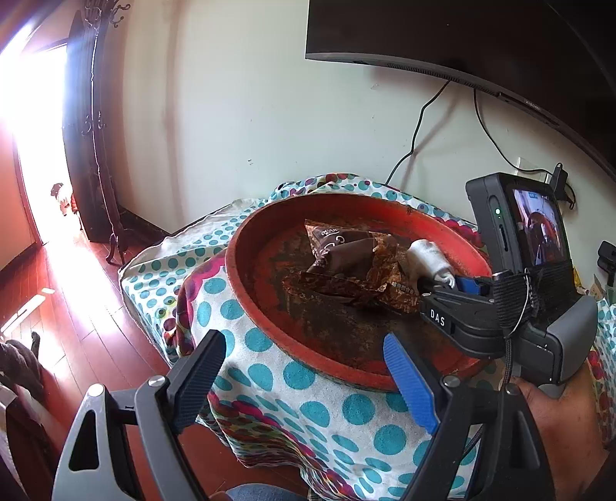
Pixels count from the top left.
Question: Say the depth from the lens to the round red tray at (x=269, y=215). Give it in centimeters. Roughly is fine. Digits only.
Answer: 31

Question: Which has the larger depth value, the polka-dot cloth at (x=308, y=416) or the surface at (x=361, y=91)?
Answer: surface at (x=361, y=91)

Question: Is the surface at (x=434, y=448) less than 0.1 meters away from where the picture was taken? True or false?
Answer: true

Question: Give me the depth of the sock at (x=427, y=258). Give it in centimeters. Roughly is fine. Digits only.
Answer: 22

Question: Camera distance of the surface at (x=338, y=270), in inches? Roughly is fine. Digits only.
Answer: 8

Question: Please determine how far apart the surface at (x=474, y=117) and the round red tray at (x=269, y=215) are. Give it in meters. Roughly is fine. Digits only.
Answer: 0.49

